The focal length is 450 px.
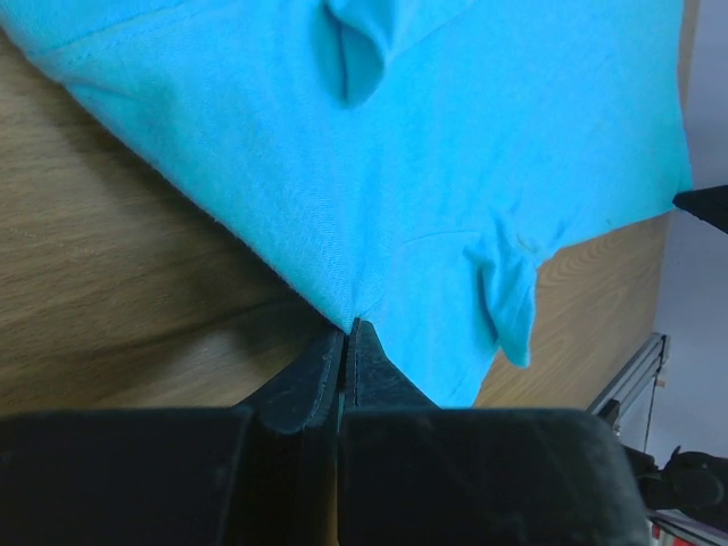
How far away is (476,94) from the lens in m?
0.24

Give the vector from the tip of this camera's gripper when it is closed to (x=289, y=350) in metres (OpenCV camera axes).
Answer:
(-0.026, 0.013, 0.031)

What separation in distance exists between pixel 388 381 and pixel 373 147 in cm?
12.5

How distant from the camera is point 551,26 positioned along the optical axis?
280 mm

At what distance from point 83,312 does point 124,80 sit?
0.06 m

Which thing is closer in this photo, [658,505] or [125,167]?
[125,167]

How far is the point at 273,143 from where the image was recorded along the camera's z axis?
14.7 centimetres

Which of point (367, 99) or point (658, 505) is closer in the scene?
point (367, 99)

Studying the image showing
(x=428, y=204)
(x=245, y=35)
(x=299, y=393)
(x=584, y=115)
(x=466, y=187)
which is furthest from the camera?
(x=584, y=115)

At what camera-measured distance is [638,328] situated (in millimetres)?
600

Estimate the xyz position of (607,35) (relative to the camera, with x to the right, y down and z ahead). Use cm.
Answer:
(18.9, -19.1, 34.6)

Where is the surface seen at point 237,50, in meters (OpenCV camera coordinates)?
(-0.040, -0.070, 0.135)

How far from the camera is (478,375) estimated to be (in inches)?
11.07

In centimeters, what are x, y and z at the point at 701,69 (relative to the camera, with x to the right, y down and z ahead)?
(43.5, -27.3, 57.4)

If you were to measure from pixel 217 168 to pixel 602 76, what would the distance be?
13.67 inches

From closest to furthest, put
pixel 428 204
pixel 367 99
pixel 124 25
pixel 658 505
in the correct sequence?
pixel 124 25
pixel 367 99
pixel 428 204
pixel 658 505

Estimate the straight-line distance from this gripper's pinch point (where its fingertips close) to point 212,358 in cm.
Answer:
5.1

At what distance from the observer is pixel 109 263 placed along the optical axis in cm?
12.8

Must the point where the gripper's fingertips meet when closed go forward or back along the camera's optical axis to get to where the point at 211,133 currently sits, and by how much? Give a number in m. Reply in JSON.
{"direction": "back", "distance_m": 0.019}

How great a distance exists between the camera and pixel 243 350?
16.5 cm

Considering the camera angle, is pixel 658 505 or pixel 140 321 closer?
pixel 140 321

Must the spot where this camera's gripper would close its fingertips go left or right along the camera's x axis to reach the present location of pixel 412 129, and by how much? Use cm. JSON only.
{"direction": "right", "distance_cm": 2.7}

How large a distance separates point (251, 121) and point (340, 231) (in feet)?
0.17

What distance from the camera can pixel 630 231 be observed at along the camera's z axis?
0.49 meters

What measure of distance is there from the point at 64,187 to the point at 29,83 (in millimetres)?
25

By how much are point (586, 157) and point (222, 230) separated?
0.32 m

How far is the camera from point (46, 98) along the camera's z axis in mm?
111
